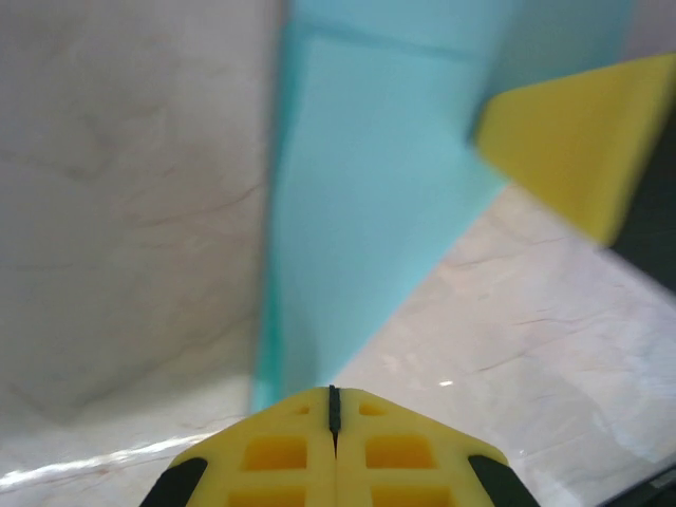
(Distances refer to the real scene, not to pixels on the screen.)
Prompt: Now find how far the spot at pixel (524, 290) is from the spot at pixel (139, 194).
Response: Approximately 12.5 cm.

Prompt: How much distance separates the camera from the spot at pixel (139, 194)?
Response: 7.4 cm from the camera.

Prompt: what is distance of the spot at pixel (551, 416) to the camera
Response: The camera is 19.9 cm from the spot at pixel (551, 416).

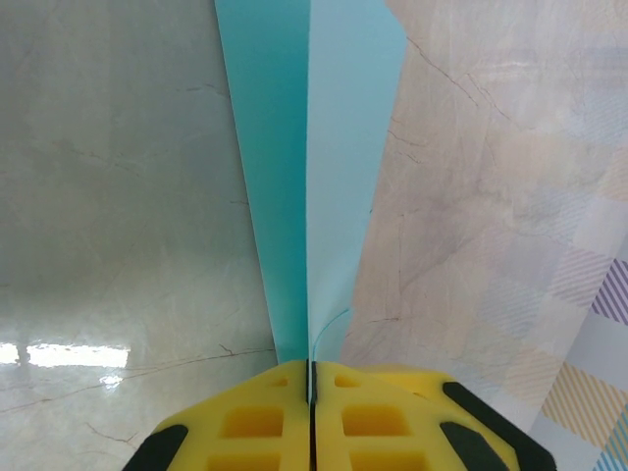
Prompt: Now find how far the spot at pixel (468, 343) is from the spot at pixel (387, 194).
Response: Approximately 17.0 cm.

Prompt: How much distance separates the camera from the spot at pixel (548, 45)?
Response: 20.6 cm from the camera.

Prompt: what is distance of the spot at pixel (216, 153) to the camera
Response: The camera is 10.5 cm from the spot at pixel (216, 153).

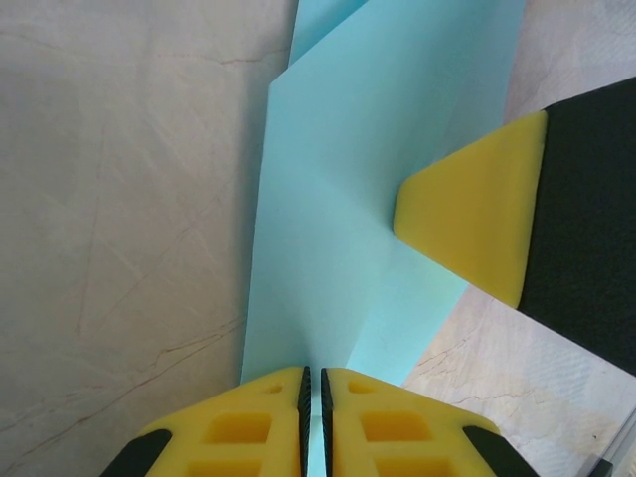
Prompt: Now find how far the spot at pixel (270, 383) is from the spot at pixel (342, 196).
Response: Approximately 4.6 cm.

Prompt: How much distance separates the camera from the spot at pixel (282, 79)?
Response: 8.0 cm from the camera.

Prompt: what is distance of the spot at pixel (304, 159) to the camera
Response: The camera is 8.8 cm from the spot at pixel (304, 159).

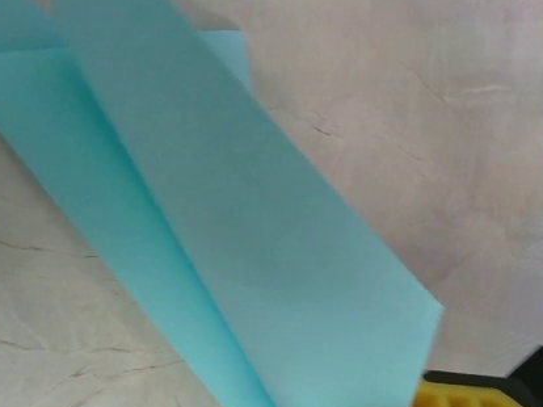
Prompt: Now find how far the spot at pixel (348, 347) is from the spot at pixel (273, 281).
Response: Approximately 2.6 cm.

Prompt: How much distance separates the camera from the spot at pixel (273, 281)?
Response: 12.3 cm from the camera.

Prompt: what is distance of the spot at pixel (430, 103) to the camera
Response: The camera is 23.5 cm from the spot at pixel (430, 103).

